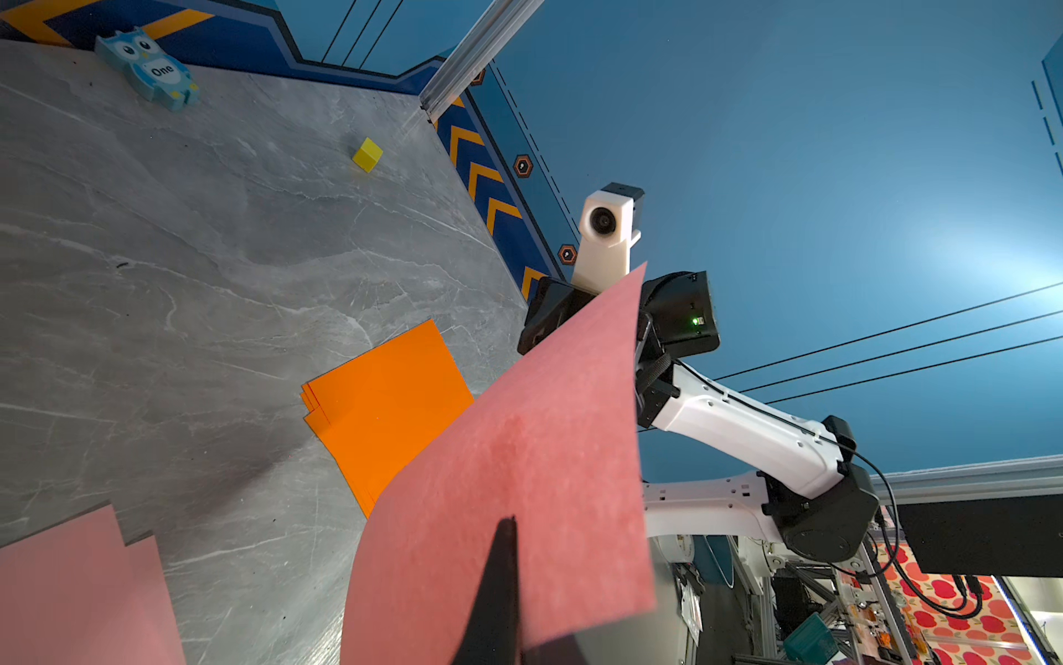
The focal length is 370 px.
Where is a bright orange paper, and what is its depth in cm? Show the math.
Position in the image: (385, 403)
Edge pixels: (332, 453), (459, 372)
Size in the image = sqrt((459 - 332)^2 + (453 - 372)^2) = 151 px
Physical size: about 21.4 cm
Depth = focal length * physical size / size in the image = 370 * 21.4 / 151 = 52.4 cm
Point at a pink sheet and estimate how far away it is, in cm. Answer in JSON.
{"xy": [145, 562], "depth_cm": 28.8}
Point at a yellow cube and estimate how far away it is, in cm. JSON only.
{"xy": [371, 153], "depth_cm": 57.1}
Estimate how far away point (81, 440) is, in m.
0.285
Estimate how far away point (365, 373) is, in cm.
47.7
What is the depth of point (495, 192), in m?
0.834
